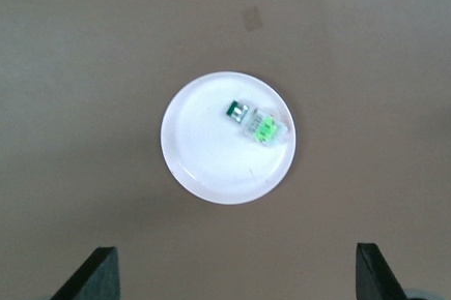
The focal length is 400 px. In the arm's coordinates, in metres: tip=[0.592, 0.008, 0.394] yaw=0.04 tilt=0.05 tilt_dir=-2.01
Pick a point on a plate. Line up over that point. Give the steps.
Plate: at (219, 163)
Where the gripper would land: (264, 111)
Offset right in the picture ≈ -0.066 m
Offset up in the picture ≈ -0.078 m
Picture right, in the arm's axes = (cos(yaw), sin(yaw)) = (cos(0.04), sin(0.04)) = (0.999, 0.040)
Picture up, in the arm's axes = (-sin(yaw), cos(yaw)) = (-0.040, 0.999)
Move = offset right × picture right + offset up × picture up = -0.066 × (0.999, 0.040) + (-0.078) × (-0.040, 0.999) = (-0.063, -0.081) m
Goal = tip + move = (0.592, 0.008) + (-0.063, -0.081) = (0.529, -0.073) m
Length of the move = √((-0.063)² + (-0.081)²) = 0.103 m
Lined up before moving (within 0.02 m)? 0.103 ≥ 0.02, so no
